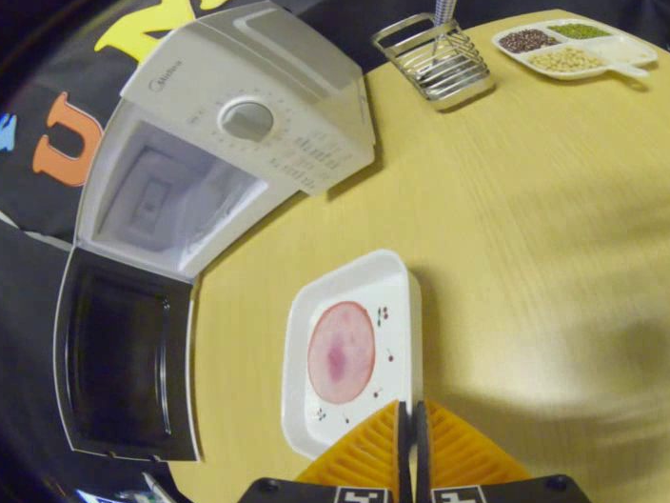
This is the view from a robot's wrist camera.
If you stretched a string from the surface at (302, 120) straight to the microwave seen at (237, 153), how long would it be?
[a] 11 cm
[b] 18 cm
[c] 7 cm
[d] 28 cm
[c] 7 cm
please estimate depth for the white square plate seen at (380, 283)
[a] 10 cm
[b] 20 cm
[b] 20 cm
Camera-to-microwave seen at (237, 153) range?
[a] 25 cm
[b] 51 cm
[a] 25 cm
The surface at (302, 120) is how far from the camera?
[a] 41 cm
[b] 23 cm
[b] 23 cm
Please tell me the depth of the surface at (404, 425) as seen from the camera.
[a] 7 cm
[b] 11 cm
[b] 11 cm
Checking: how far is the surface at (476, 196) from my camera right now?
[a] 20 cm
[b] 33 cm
[a] 20 cm
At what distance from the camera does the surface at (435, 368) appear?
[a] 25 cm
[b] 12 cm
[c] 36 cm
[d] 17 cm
[d] 17 cm
